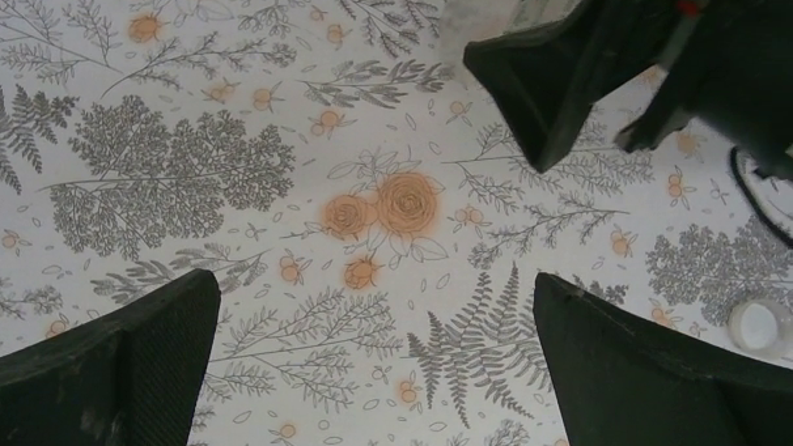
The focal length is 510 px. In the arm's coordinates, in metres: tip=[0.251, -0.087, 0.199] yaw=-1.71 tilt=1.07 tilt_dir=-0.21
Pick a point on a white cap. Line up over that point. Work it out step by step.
White cap: at (757, 323)
Spot straight below the gripper: (340, 303)
Gap right in the image ≈ 0.294 m
Gap up in the image ≈ -0.012 m
Image right, in the arm's axes = (cos(yaw), sin(yaw)) = (cos(-1.71), sin(-1.71)) = (-0.139, -0.990)
Image up, in the arm's axes = (-sin(yaw), cos(yaw)) = (0.990, -0.139)
Move = gap right × image right + gap up × image up = 0.294 × (-0.139, -0.990) + (-0.012) × (0.990, -0.139) = (-0.053, -0.289) m
Target = tip + move = (0.251, -0.087) + (-0.053, -0.289) = (0.198, -0.376) m
Length of the move = √((-0.053)² + (-0.289)²) = 0.294 m
Lined up before the move (within 0.02 m)? 0.294 ≥ 0.02, so no
